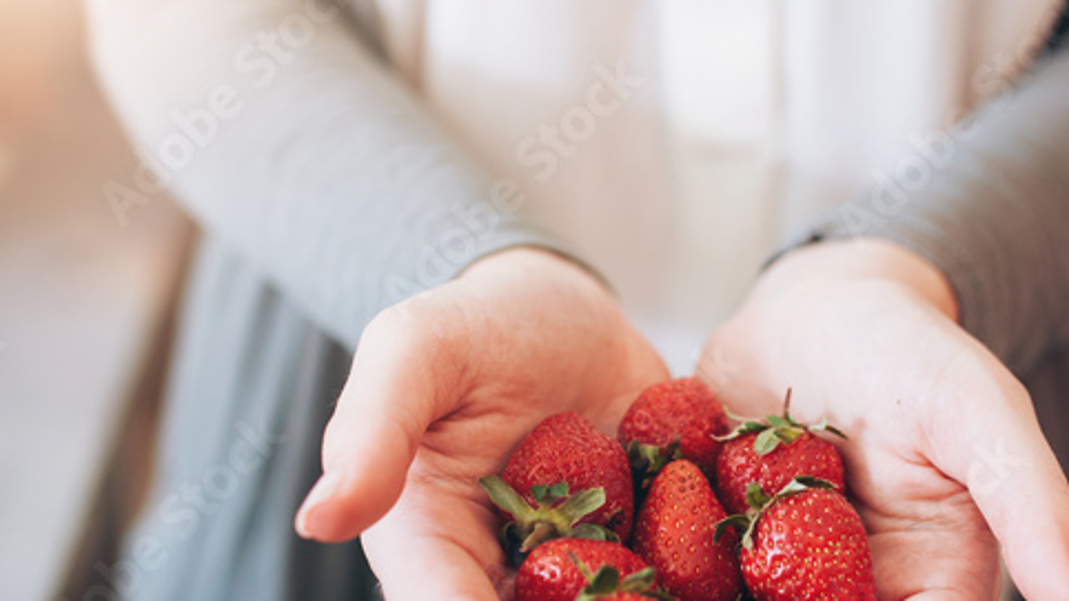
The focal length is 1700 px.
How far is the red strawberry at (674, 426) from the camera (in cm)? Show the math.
Edges: (644, 388), (644, 485)
Real size ~ 1.9 cm
Apparent size = 485 - 388 = 97 px
Distance = focal length * real size / apparent size = 1700 * 1.9 / 97 = 33.3 cm
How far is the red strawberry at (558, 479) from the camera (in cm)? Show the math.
Edges: (488, 496), (631, 468)
Real size ~ 2.8 cm
Apparent size = sqrt((631 - 488)**2 + (496 - 468)**2) = 146 px
Distance = focal length * real size / apparent size = 1700 * 2.8 / 146 = 32.6 cm
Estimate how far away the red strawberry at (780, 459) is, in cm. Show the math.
Edges: (716, 464), (844, 463)
Real size ~ 2.5 cm
Apparent size = sqrt((844 - 716)**2 + (464 - 463)**2) = 128 px
Distance = focal length * real size / apparent size = 1700 * 2.5 / 128 = 33.2 cm
